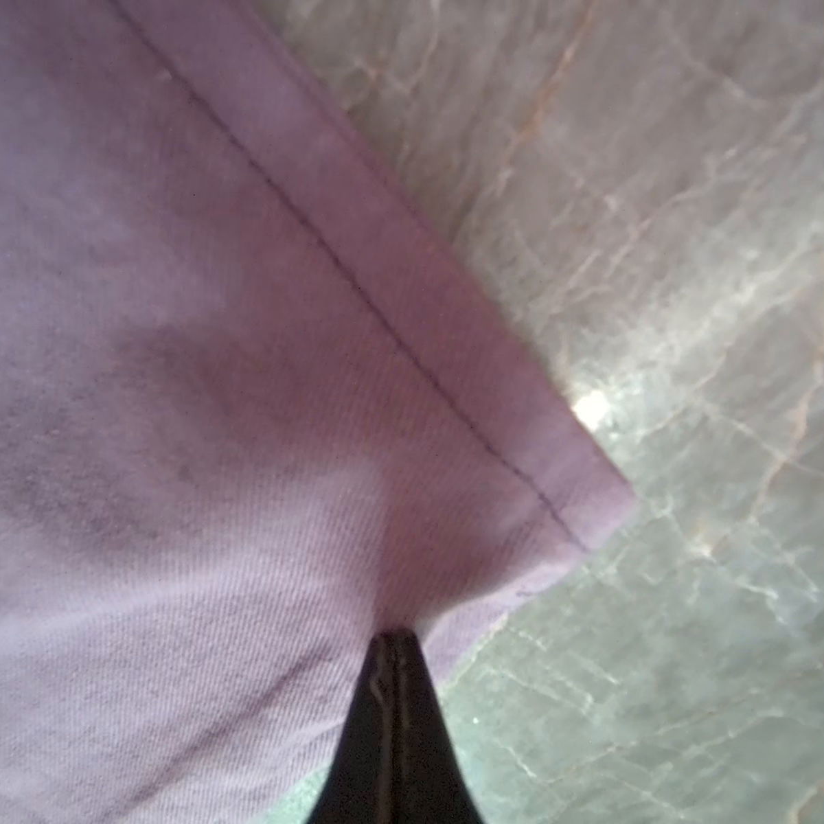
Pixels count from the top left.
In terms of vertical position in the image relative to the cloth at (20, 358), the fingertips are further down.
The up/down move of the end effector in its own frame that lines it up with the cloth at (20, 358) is 5.5 cm up.
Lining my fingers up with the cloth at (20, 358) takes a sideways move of 6.7 cm to the left.
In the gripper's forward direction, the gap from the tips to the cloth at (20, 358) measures 2.0 cm.
